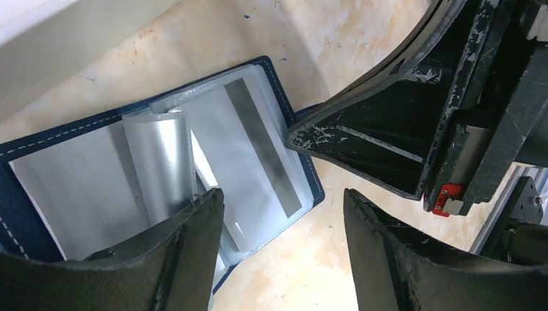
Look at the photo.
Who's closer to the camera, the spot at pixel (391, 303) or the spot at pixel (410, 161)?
the spot at pixel (391, 303)

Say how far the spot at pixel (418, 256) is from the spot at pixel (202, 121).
12.4 centimeters

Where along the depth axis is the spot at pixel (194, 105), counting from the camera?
16.2 centimeters

